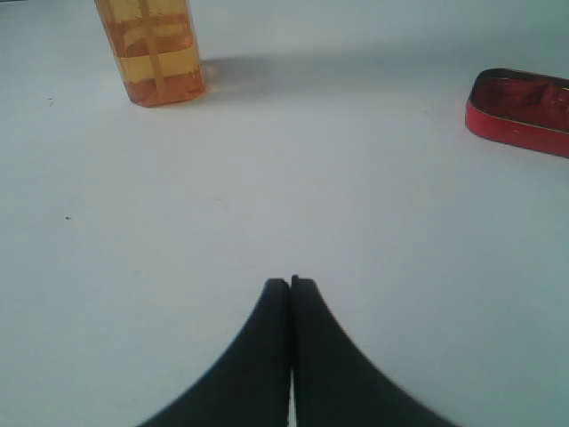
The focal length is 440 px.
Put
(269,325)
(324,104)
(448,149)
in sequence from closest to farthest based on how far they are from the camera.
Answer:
(269,325)
(448,149)
(324,104)

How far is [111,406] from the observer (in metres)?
0.23

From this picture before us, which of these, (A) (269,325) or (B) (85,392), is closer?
(A) (269,325)

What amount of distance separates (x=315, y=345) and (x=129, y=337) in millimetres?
213

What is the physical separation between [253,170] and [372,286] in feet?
0.50

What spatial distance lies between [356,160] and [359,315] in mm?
159

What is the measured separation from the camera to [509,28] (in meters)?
0.56

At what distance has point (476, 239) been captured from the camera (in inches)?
12.28

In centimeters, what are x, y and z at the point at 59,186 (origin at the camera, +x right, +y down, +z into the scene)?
(-19.0, -0.6, 37.5)

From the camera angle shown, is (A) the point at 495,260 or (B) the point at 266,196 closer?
(A) the point at 495,260

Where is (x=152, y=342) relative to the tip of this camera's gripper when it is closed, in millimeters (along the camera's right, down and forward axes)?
(-78, 55, 139)

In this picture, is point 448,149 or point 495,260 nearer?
point 495,260

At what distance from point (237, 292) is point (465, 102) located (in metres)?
0.31

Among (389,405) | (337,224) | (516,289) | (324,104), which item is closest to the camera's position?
(389,405)

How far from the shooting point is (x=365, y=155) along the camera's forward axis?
0.39 metres

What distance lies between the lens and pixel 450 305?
0.892 ft

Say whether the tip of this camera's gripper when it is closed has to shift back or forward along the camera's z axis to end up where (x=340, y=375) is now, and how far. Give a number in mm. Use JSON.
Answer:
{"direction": "back", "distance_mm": 48}

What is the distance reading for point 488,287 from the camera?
28.1 centimetres

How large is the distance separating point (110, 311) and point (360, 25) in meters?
0.48

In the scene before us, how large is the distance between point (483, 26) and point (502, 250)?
0.38 m

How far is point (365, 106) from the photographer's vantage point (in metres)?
0.45

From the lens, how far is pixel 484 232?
0.32 meters

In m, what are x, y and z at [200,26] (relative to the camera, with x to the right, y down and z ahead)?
(-0.114, -0.232, 0.611)

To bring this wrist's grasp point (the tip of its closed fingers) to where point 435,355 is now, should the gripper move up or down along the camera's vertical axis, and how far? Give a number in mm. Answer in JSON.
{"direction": "down", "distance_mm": 59}

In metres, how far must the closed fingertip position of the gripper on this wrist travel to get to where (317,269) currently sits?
0.18

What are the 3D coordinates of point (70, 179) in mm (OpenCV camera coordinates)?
(-183, -13, 381)

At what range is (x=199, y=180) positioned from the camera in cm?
37.4
